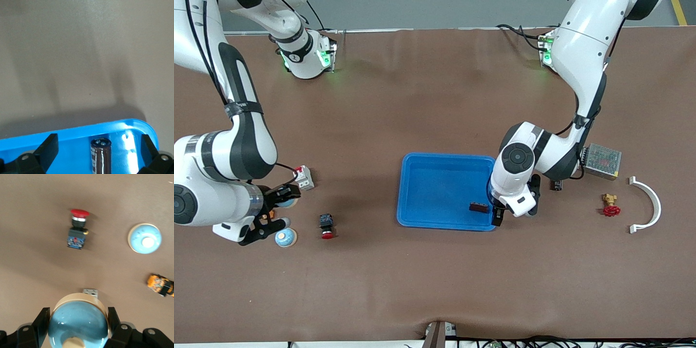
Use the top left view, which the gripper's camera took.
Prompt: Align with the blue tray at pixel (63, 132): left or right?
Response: left

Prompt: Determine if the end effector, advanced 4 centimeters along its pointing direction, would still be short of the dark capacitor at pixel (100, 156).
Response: nope

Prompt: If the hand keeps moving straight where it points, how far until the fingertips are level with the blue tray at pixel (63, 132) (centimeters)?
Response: about 1.4 centimeters

